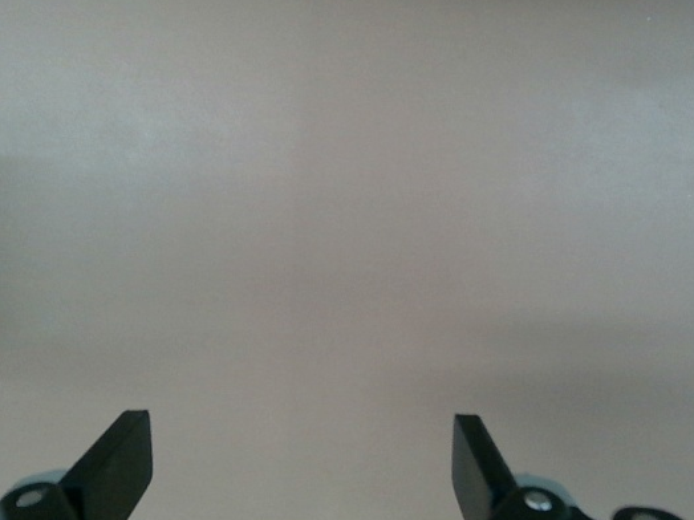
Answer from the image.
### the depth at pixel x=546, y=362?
56.6cm

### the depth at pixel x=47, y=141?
54.3cm

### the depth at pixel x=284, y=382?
57.1cm

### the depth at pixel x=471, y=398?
57.1cm

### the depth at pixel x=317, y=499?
58.6cm

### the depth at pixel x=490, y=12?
52.4cm

